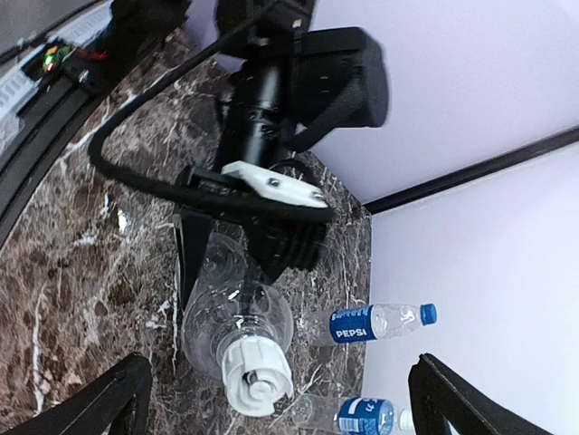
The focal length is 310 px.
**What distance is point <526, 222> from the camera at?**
Maybe 56.7 centimetres.

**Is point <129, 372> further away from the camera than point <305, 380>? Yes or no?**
no

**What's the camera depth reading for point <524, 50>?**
Around 43.3 centimetres.

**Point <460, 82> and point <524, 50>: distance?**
About 16.9 centimetres.

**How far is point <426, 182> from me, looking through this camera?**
81.1 centimetres.

